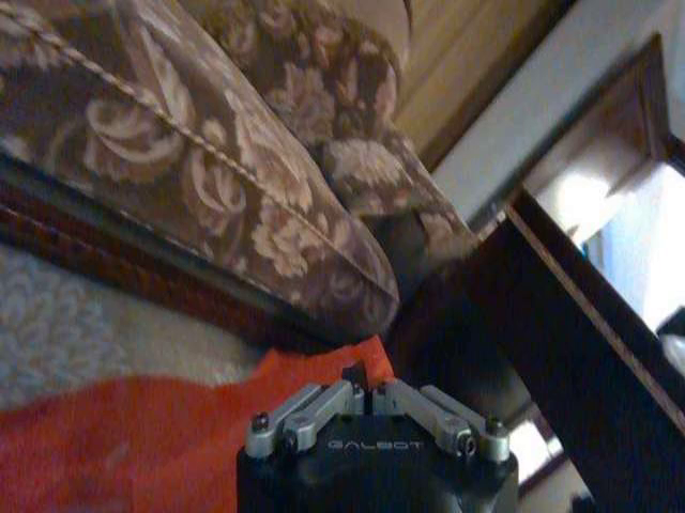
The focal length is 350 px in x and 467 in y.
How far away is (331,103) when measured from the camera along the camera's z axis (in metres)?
1.416

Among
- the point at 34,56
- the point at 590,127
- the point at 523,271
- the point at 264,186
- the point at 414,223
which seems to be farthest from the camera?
the point at 590,127

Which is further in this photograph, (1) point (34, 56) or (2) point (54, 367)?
(2) point (54, 367)

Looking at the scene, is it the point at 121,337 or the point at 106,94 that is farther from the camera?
the point at 121,337

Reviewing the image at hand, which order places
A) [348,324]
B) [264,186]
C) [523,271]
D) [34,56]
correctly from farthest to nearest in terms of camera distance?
[348,324]
[264,186]
[523,271]
[34,56]

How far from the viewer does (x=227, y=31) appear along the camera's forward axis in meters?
1.144

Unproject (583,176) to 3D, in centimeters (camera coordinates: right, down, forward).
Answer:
(157.6, -42.0, 231.0)

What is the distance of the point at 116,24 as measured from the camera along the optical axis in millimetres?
543

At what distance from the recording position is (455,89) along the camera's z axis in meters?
2.901

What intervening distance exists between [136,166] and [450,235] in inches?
39.98

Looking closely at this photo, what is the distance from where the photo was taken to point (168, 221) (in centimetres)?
66.3

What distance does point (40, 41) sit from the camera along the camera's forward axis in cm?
47.4

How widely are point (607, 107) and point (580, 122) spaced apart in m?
0.181

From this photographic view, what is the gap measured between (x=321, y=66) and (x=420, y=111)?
74.46 inches

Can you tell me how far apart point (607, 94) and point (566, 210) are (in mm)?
607

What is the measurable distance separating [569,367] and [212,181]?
666 millimetres

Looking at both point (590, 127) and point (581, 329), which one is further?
point (590, 127)

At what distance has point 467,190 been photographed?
258.3cm

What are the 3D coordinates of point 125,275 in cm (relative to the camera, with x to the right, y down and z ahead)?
(-50.0, 2.5, 78.3)

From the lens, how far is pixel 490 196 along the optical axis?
7.901 ft

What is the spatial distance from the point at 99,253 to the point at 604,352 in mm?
939

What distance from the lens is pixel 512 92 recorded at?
99.03 inches

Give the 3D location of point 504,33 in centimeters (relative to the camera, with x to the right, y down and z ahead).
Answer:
(117.8, -127.7, 259.8)
